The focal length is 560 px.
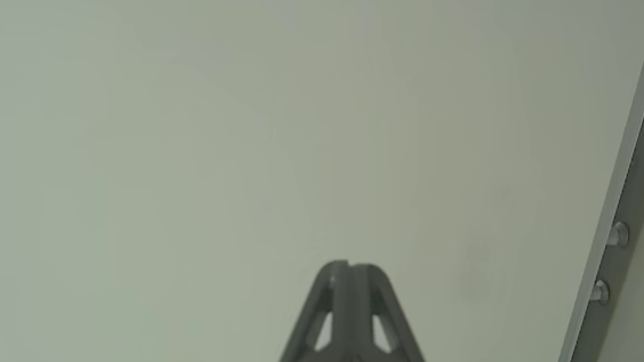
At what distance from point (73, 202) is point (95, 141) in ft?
0.27

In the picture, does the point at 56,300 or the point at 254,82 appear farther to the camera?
the point at 56,300

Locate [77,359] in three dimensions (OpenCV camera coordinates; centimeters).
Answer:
(-33.6, 24.5, 75.4)

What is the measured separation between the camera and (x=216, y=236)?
699mm

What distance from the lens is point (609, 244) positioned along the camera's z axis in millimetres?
790

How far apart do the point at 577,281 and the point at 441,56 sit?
0.38m

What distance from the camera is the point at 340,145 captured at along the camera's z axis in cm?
66.6

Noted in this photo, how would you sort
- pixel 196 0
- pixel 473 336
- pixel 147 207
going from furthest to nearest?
pixel 473 336 > pixel 147 207 > pixel 196 0

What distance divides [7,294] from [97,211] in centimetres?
17.4

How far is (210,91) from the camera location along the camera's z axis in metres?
0.63

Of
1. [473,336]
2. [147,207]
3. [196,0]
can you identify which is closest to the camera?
[196,0]

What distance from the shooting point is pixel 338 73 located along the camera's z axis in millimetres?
632

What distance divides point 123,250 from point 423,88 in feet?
1.35

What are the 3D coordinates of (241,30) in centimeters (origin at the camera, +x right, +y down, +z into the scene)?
(-8.4, -15.8, 60.9)

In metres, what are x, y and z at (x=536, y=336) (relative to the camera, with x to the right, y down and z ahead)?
(0.317, 0.229, 0.804)

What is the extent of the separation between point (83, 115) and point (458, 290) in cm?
51.9

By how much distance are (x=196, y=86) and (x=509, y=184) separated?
0.39 m

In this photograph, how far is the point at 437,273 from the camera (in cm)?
74.7

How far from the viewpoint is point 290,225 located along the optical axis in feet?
2.30

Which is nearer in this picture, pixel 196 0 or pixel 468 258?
pixel 196 0

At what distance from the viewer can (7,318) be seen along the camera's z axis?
0.72m

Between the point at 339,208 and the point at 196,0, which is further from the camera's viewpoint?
the point at 339,208

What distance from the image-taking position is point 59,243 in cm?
68.2
